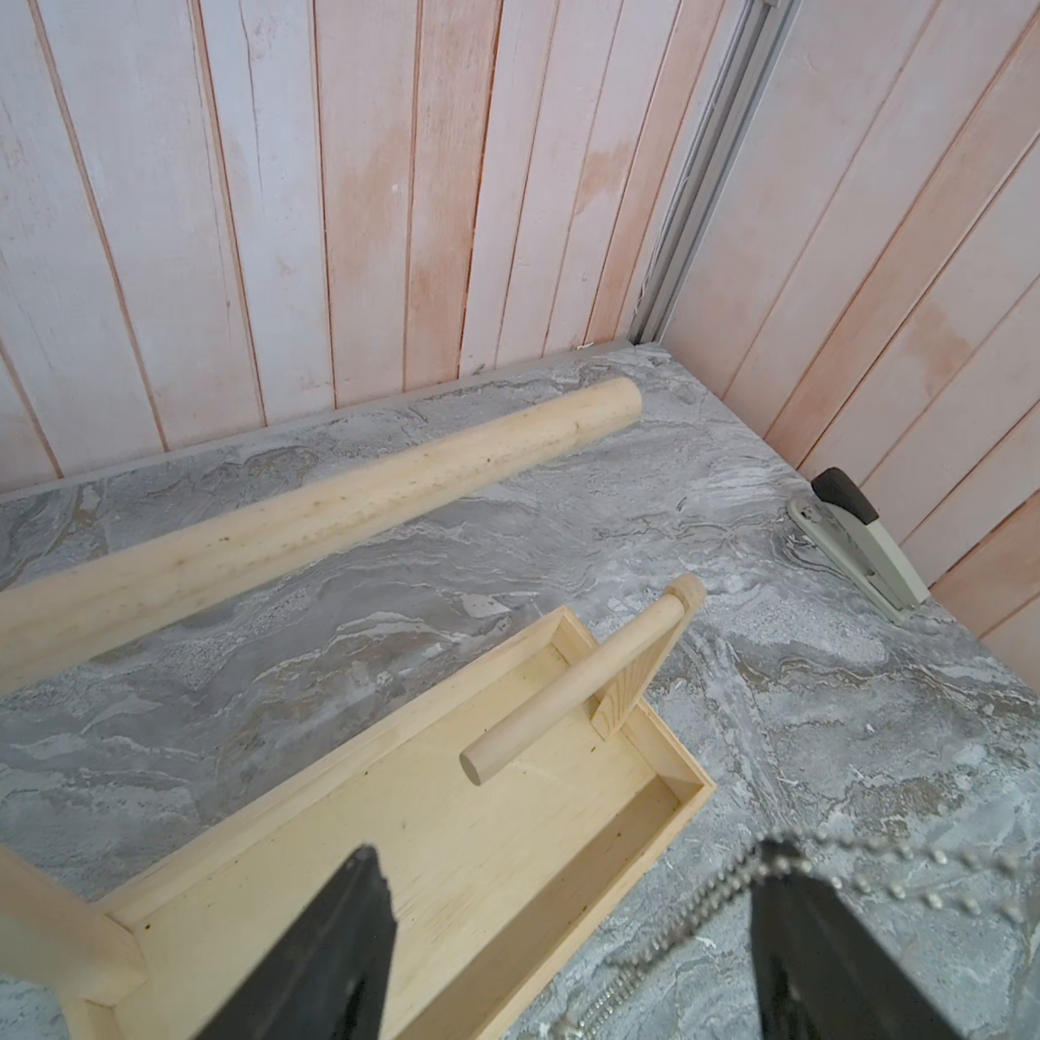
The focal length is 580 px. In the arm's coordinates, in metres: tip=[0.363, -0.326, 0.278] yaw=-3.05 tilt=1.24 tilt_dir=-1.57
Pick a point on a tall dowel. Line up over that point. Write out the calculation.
Tall dowel: pixel (651, 626)
Where the gripper would land: (432, 1033)
Offset right in the picture: about 0.070 m
Offset up in the picture: about 0.133 m
Picture right, in the arm's axes = (cos(yaw), sin(yaw)) = (cos(-3.05), sin(-3.05)) = (-0.996, -0.091)
Picture up, in the arm's axes = (-sin(yaw), cos(yaw)) = (0.091, -0.996)
Move = offset right * picture right + offset up * picture up = 0.070 * (-0.996, -0.091) + 0.133 * (0.091, -0.996) = (-0.058, -0.139) m
Target = tip + move = (0.363, -0.326) + (-0.058, -0.139) = (0.305, -0.465) m
Length of the move = sqrt((-0.058)^2 + (-0.139)^2) = 0.151 m
Lined up before the move (within 0.02 m)? 0.151 >= 0.02, so no
